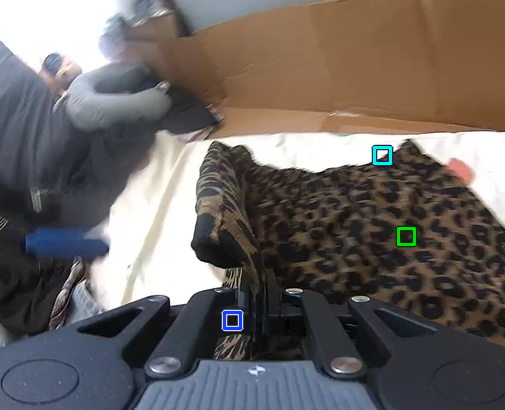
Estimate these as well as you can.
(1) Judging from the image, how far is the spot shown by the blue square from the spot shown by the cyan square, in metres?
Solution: Measured in 3D, the distance from the spot shown by the blue square to the spot shown by the cyan square is 0.394 m.
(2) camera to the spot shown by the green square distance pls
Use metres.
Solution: Seen from the camera, the spot shown by the green square lies at a depth of 0.270 m.
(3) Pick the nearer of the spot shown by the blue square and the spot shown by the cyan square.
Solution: Of the spot shown by the blue square and the spot shown by the cyan square, the one in front from the camera's view is the spot shown by the blue square.
